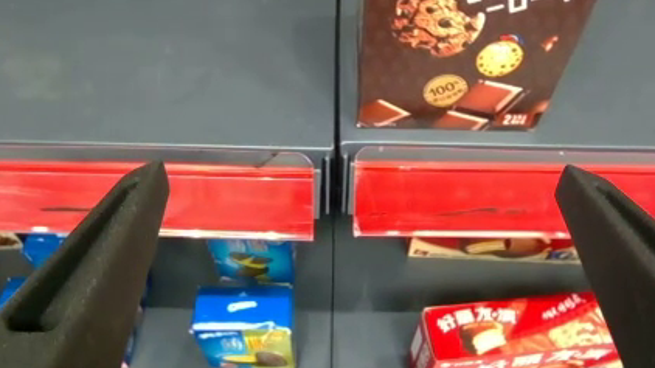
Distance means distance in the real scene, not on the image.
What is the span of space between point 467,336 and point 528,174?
30.1 centimetres

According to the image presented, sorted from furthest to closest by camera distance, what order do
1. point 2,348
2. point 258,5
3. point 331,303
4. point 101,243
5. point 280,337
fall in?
point 331,303
point 280,337
point 258,5
point 101,243
point 2,348

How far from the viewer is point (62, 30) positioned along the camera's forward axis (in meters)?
0.31

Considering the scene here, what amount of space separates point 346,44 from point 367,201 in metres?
0.10

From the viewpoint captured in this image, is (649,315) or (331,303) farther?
(331,303)

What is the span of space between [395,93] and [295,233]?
87 millimetres

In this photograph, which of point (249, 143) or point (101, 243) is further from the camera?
point (249, 143)

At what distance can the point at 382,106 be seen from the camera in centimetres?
24.4

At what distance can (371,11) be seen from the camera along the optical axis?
7.93 inches

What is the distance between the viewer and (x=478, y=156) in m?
0.25

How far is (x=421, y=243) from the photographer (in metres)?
0.66

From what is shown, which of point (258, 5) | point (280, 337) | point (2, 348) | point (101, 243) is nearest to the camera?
point (2, 348)

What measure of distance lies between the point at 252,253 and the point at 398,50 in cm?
41.7

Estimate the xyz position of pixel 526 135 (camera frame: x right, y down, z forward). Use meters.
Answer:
(0.099, -0.024, 0.250)

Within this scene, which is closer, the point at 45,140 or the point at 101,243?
the point at 101,243

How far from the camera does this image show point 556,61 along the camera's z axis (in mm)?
218

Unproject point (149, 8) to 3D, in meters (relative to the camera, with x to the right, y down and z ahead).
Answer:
(-0.112, -0.111, 0.322)

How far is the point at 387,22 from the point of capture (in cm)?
20.5

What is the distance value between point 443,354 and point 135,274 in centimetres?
44.2

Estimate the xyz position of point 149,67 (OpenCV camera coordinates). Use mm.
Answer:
(-100, -66, 287)

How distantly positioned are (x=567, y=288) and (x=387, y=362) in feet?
0.84

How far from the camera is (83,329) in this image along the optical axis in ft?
0.26

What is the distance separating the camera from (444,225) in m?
0.26
